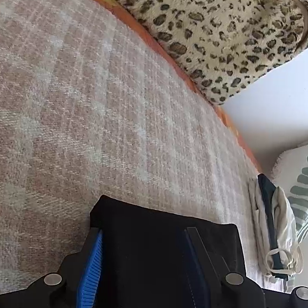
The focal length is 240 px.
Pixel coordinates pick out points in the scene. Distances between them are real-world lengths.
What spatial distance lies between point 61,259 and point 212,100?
401mm

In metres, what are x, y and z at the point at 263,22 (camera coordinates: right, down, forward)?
(0.185, -0.224, 0.331)

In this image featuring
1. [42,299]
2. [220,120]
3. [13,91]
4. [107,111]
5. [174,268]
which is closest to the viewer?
[42,299]

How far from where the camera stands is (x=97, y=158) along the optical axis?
0.499 ft

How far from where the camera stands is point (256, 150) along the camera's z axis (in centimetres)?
86.4

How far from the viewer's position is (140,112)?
0.702 feet

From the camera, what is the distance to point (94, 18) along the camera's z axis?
0.205 meters

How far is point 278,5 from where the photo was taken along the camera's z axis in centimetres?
30.2

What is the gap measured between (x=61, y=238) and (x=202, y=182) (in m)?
0.197

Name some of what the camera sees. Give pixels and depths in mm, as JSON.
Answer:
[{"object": "black garment", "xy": [168, 283], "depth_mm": 137}]

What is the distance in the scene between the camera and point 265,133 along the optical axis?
30.09 inches

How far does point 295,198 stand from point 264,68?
60.4 cm

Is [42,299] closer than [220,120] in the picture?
Yes

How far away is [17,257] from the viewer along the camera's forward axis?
87 millimetres

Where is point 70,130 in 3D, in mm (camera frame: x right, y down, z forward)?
(-51, -15, 140)

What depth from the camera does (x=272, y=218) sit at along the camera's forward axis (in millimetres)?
460

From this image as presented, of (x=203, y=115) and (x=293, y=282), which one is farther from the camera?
(x=293, y=282)

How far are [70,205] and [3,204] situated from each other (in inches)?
1.53
